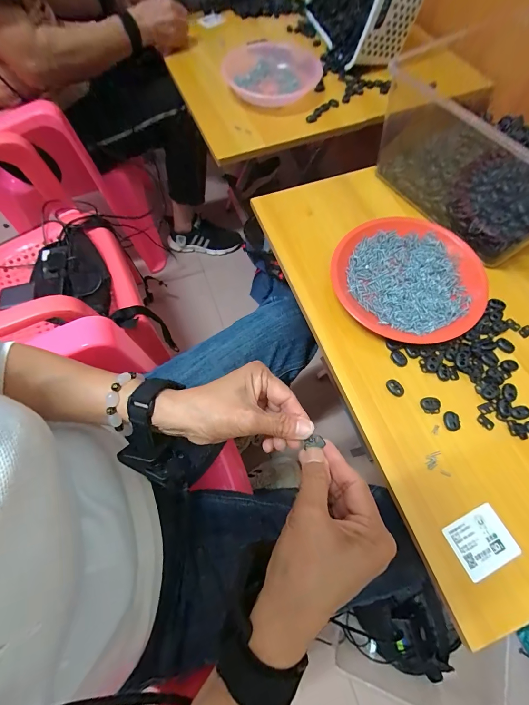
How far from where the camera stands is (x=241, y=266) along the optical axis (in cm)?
108.5

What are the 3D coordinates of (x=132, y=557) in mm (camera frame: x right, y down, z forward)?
(-125, 195, 292)

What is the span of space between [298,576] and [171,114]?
0.89m

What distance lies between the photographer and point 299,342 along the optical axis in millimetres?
471

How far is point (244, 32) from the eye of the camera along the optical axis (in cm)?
71.1

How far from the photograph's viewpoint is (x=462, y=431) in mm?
345

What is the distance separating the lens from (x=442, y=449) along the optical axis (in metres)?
0.34

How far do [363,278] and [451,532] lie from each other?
1.007 ft

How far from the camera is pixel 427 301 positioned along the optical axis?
1.305 feet

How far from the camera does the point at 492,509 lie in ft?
1.02

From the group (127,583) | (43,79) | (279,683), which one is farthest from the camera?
(43,79)

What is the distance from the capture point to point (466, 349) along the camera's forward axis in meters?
0.38

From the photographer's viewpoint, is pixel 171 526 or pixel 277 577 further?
pixel 171 526

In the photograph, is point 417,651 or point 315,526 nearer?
point 315,526

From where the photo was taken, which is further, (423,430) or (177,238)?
(177,238)

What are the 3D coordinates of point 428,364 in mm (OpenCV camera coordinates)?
(199, 14, 372)

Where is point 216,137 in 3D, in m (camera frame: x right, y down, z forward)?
(-0.150, -0.673, 0.960)

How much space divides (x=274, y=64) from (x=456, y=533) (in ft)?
2.75

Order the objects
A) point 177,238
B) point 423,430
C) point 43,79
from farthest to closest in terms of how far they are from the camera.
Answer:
point 177,238 > point 43,79 > point 423,430

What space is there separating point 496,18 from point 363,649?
1.45m

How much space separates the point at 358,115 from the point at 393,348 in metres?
0.50

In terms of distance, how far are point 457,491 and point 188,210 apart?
1002mm

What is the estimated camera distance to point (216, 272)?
42.60 inches
